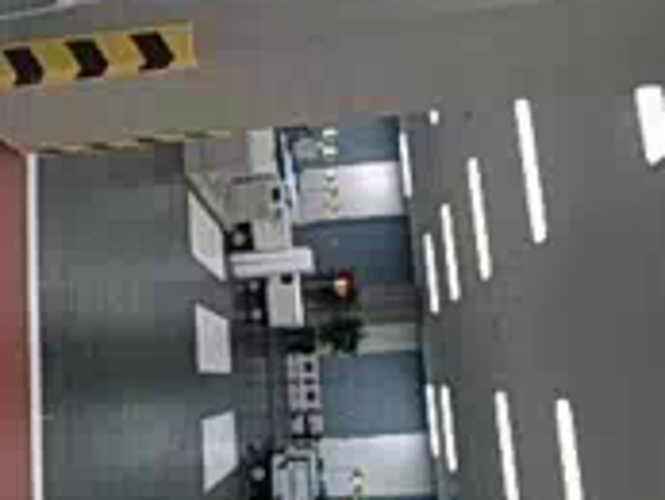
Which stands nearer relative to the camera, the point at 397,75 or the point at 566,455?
the point at 397,75

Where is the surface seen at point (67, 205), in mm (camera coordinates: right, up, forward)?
(-1188, 197, 3601)

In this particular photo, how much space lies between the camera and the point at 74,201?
3.736 meters

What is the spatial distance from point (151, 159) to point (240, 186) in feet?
11.649

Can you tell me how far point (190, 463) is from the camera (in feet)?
19.438

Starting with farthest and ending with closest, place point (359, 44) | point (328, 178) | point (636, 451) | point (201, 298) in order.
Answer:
point (328, 178) > point (201, 298) > point (636, 451) > point (359, 44)

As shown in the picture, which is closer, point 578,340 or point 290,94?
point 290,94

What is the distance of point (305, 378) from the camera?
12.484m

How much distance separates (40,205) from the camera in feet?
10.685

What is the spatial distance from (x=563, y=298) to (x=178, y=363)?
2730mm

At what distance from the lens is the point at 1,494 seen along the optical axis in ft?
8.728

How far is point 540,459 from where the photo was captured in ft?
24.126

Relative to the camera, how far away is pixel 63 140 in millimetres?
2843

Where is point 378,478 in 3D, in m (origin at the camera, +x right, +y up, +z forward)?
(0.593, -3.262, 12.372)

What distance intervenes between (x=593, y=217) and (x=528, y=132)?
1526 millimetres

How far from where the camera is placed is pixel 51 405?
3.222m

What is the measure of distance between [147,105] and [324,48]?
64.0cm

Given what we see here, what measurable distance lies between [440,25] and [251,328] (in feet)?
27.724

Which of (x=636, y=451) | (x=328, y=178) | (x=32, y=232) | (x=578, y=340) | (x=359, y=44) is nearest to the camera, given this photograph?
(x=359, y=44)

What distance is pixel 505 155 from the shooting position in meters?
7.777

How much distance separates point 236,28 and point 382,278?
976.7 centimetres

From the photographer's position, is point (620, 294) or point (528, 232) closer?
point (620, 294)

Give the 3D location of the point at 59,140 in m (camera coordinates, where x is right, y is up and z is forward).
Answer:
(-0.967, 0.388, 2.836)
